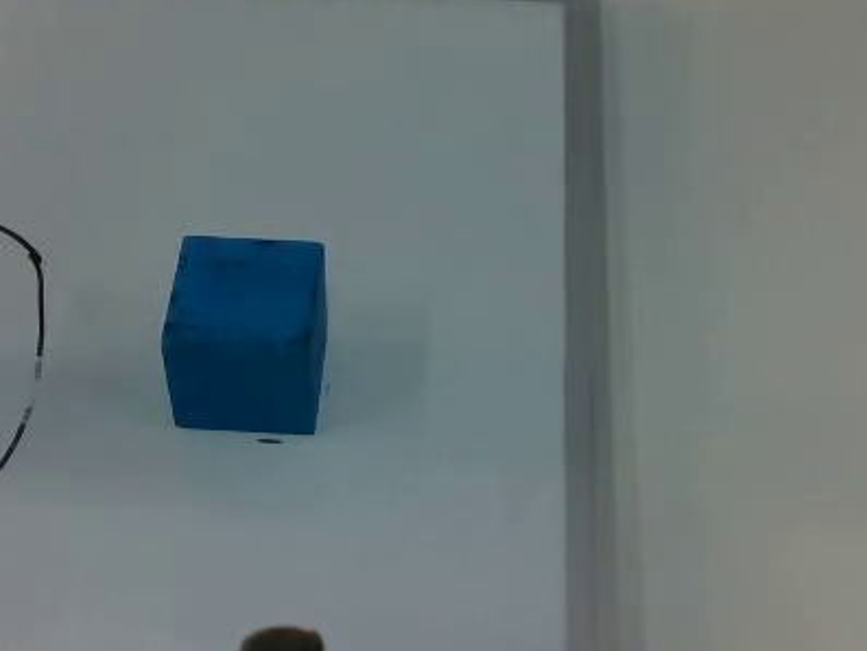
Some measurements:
Would the blue cube make it through a 13cm-wide passage?
yes
How far does the circle @ (33, 374) sit from the blue cube @ (247, 335)?
10.1cm
What's the camera's distance to the circle?
48.7cm
how far away is the blue cube from the camera in this shot
43.1cm
